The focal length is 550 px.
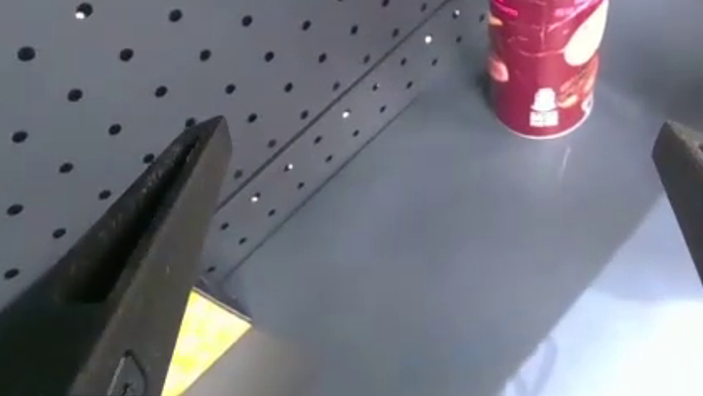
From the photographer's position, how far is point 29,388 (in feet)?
0.223

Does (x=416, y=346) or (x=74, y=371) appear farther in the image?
(x=416, y=346)

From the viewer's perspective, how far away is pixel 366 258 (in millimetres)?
327

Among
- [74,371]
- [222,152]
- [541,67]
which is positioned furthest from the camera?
[541,67]

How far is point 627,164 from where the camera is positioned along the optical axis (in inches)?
12.35

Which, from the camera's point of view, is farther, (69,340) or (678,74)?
(678,74)

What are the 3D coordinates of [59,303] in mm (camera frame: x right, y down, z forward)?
(-39, 14, 79)

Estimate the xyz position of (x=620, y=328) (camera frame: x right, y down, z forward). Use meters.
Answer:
(0.138, 0.067, 0.277)

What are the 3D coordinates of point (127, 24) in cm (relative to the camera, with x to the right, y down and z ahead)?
(-8.3, -6.5, 21.1)

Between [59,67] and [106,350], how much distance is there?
0.530 feet

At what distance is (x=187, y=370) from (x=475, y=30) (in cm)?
27.3

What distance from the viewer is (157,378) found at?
0.092 metres

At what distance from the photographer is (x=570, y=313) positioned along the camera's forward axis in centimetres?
28.6

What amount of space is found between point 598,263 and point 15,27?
0.923 ft

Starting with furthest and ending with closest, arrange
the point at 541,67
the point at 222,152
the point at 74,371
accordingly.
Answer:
the point at 541,67
the point at 222,152
the point at 74,371

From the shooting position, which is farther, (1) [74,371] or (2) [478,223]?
(2) [478,223]

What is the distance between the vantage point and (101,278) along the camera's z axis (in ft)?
0.285

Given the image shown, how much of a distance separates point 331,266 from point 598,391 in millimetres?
157

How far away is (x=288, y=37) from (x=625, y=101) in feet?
0.714

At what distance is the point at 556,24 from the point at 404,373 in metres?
0.190

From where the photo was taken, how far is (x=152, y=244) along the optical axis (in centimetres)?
8.9

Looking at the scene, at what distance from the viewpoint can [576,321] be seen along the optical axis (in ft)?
0.930

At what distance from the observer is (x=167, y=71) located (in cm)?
23.4
